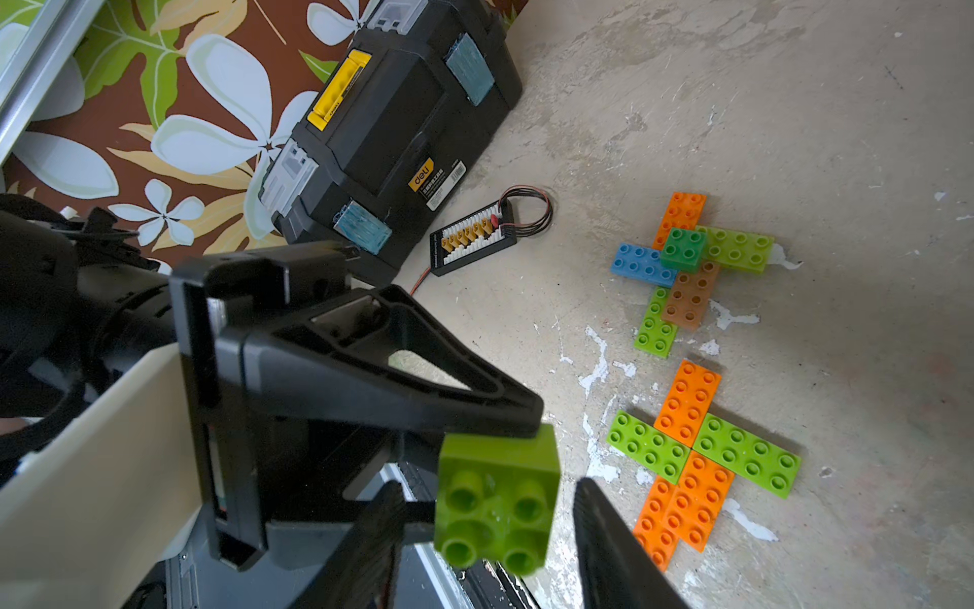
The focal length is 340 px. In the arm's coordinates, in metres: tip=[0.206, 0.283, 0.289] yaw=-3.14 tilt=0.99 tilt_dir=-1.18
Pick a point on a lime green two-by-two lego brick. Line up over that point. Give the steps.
Lime green two-by-two lego brick: at (495, 501)
Where the gripper would land: (487, 498)
Gap right in the image ~ 0.005 m
Gap up in the image ~ 0.000 m
Image right, in the arm's axes = (cos(yaw), sin(yaw)) = (cos(-3.14), sin(-3.14)) = (-1.000, -0.002)
Image up, in the arm's axes = (-sin(yaw), cos(yaw)) = (0.002, -1.000)
Move = gap right * image right + gap up * image up = 0.005 * (-1.000, -0.002) + 0.000 * (0.002, -1.000) = (-0.005, 0.000) m
New position = tip + move = (0.206, 0.283) + (-0.005, 0.000) = (0.201, 0.283) m
Length of the move = sqrt((-0.005)**2 + 0.000**2) = 0.005 m
Lined up to begin with (within 0.02 m)? 0.005 < 0.02, so yes
